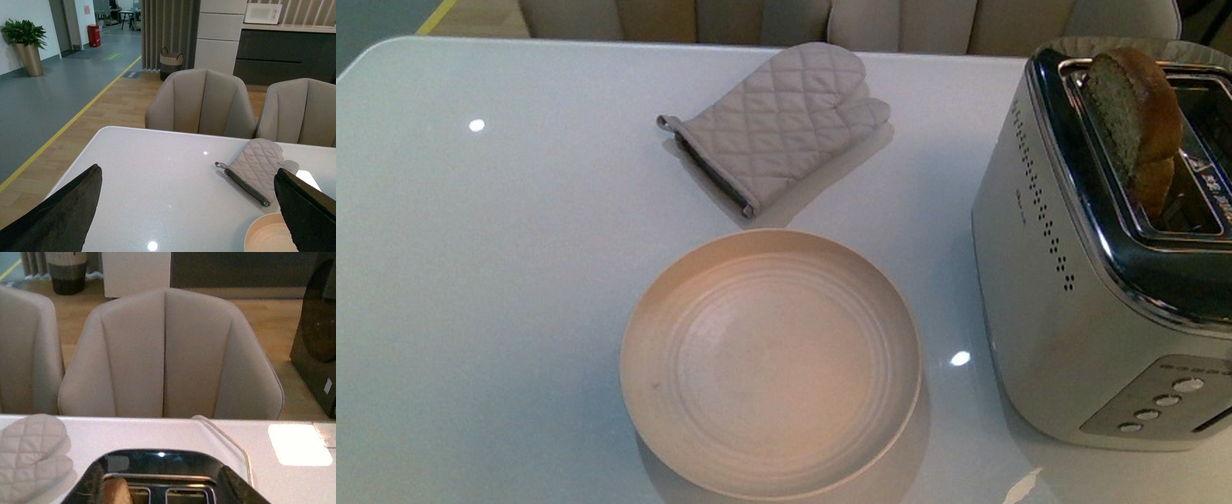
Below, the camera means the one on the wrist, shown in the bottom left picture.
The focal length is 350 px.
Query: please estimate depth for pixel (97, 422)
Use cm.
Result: Roughly 69.0 centimeters.
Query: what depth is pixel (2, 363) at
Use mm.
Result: The depth is 868 millimeters.
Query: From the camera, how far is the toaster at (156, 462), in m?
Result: Looks like 0.349 meters.
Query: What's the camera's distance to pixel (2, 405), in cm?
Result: Maybe 89.6 centimeters.
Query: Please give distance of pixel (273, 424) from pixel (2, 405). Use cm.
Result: It's about 68.6 centimeters.
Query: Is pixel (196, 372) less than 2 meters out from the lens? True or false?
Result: true
